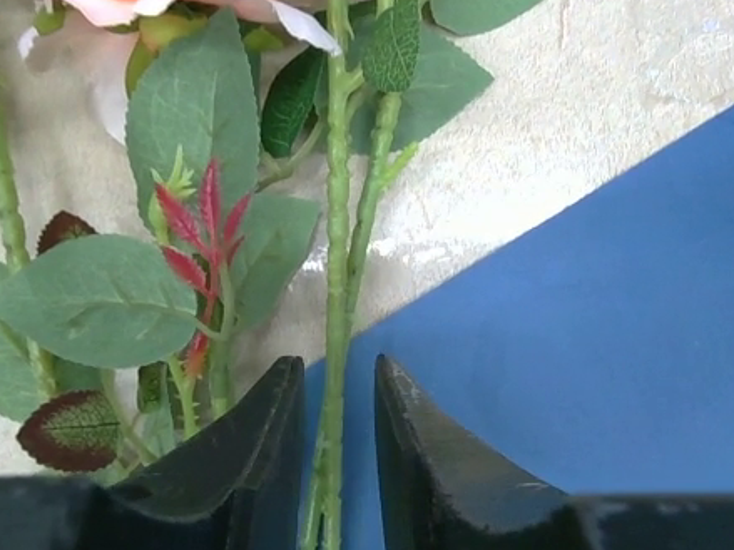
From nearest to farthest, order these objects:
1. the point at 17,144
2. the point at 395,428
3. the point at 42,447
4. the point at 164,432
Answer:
the point at 395,428
the point at 42,447
the point at 164,432
the point at 17,144

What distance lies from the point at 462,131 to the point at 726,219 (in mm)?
80

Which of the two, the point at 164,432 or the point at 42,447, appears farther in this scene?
the point at 164,432

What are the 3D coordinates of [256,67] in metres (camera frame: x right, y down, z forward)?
(-0.028, -0.052, 0.166)

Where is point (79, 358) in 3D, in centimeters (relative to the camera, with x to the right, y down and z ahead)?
(-6.2, 1.8, 13.9)

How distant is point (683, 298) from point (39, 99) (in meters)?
0.194

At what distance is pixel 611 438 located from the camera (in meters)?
0.189

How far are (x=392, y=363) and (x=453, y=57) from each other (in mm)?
94

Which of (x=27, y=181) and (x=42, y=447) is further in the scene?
(x=27, y=181)

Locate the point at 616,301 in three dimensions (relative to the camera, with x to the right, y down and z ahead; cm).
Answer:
(7.1, 0.8, 19.0)

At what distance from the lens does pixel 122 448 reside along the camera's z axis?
0.468ft

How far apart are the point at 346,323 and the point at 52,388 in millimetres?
72

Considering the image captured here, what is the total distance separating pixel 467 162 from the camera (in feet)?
0.625

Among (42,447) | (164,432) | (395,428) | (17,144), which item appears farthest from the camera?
(17,144)

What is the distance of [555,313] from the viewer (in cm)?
18.9

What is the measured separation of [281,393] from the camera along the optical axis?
11.7 cm

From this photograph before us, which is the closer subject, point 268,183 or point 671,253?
point 268,183

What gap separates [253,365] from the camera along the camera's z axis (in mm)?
184

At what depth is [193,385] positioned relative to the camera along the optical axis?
152 mm

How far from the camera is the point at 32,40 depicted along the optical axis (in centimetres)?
17.8

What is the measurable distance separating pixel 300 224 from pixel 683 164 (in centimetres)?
11.2

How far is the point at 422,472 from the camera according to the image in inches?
3.25

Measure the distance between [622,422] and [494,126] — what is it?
92mm
